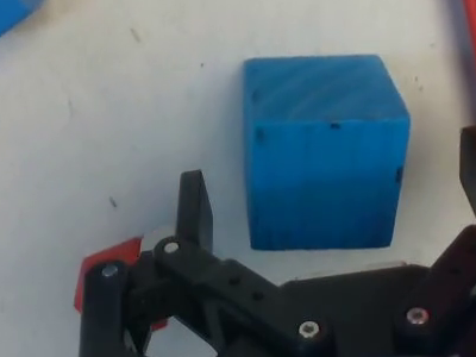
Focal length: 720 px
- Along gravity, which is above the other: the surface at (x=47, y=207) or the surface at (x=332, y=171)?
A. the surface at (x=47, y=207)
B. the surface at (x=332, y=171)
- B
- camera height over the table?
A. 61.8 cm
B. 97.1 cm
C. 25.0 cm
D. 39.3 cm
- C
